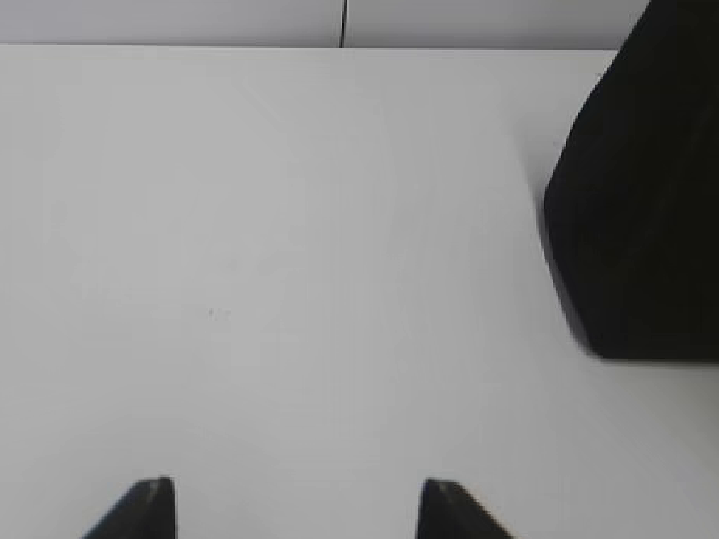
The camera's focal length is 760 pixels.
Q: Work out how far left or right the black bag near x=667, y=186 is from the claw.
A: Right: 18.3cm
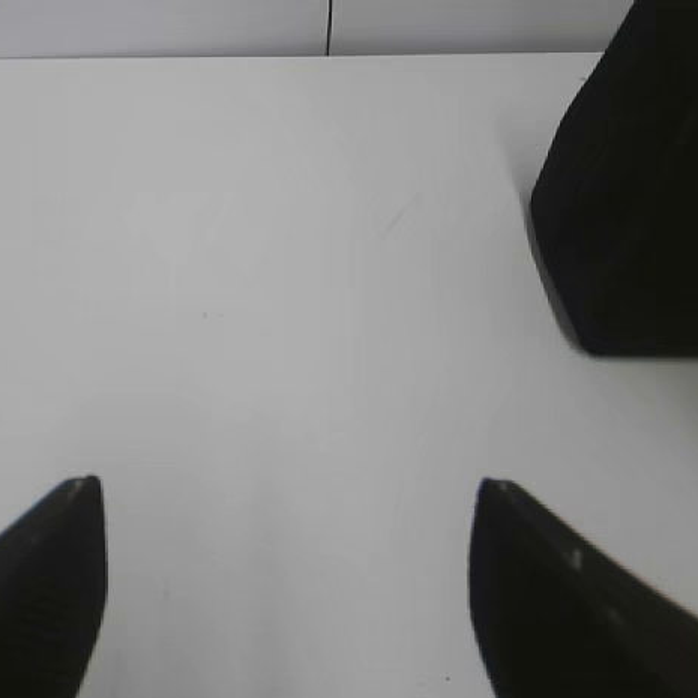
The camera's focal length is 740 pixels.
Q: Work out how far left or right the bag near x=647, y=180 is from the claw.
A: Right: 18.4cm
